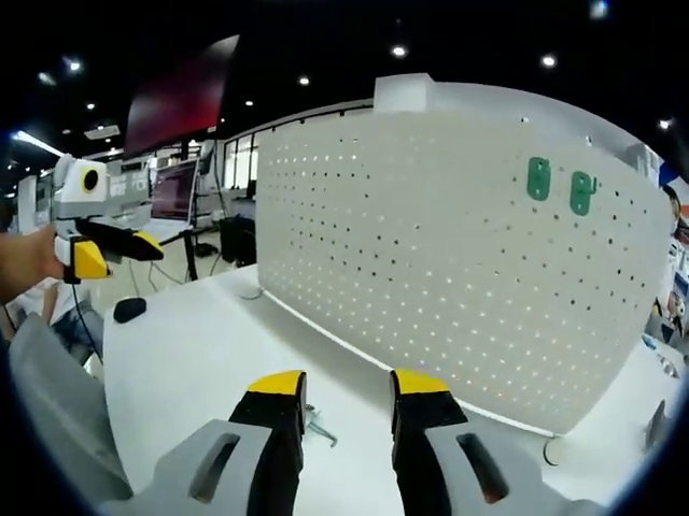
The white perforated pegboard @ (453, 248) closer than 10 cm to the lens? No.
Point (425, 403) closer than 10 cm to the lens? Yes.
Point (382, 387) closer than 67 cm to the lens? Yes.
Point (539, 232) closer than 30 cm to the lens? Yes.
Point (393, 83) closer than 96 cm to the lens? No.
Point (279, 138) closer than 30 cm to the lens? No.
